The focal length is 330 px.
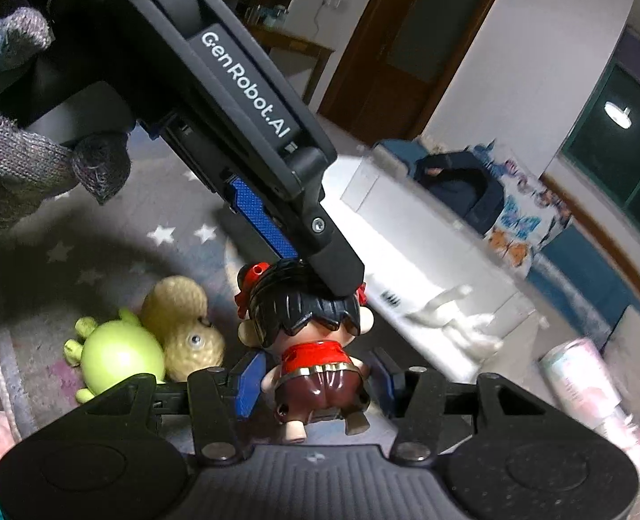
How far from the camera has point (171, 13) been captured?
55 mm

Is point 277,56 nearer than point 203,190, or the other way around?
point 203,190

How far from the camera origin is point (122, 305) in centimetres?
19.9

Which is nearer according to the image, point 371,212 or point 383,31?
point 371,212

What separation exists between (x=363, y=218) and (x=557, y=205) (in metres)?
1.474

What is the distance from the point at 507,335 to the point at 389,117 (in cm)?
221.6

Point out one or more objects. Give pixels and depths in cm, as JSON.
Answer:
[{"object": "white plush rabbit", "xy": [454, 318], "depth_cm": 30.1}, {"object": "green round toy", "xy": [115, 358], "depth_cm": 13.9}, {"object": "white open box", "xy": [405, 251], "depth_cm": 37.7}, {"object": "tan plush toy", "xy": [182, 322], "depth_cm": 17.9}]

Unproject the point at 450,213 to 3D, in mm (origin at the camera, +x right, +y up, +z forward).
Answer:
(251, 91, 598)

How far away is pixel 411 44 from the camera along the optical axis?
194.4 centimetres

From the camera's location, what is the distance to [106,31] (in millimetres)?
69

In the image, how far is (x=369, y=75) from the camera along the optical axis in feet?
7.320

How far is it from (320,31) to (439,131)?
1.258m

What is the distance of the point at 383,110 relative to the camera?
221.7 centimetres

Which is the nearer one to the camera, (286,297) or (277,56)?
(286,297)

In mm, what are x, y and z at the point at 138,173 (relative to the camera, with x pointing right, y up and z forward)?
(-198, 97, 315)

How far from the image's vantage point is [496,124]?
1642 millimetres

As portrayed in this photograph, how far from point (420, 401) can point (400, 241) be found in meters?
0.316

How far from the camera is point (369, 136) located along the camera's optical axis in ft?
7.704
